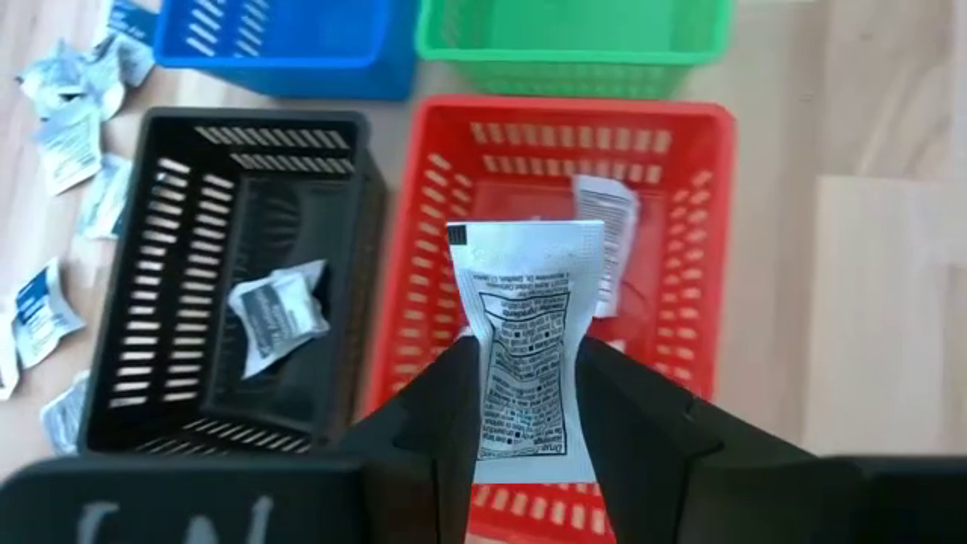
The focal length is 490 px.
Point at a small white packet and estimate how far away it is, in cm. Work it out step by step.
Location: (274, 304)
Edges: (272, 272), (291, 350)
Apparent span = √((291 - 272)² + (350 - 272)²) = 80 px
Actual span ≈ 4.0 cm
Distance = focal length × actual span / apparent span = 490 × 4.0 / 80 = 24.5 cm
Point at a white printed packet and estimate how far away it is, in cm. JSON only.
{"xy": [529, 262], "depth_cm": 9.9}
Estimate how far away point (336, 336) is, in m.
0.19
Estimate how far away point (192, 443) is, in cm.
22.2
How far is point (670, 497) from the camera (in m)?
0.06
